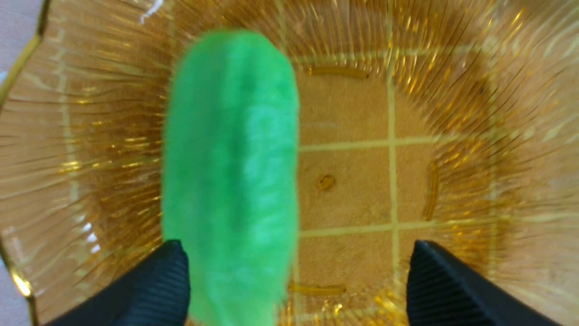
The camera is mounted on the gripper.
**Question:** What is the depth value of the point at 464,279? Tell me briefly.
**Answer:** Seen from the camera, the point at 464,279 lies at a depth of 9.2 centimetres.

**Question:** Please report the distance between the lens and the point at 328,116. Tell me briefly.
**Answer:** The distance from the camera to the point at 328,116 is 19.0 centimetres.

**Question:** How far into the scene is the point at 451,218, counting from the camera? Tell me briefly.
**Answer:** The point at 451,218 is at a depth of 20.0 centimetres.

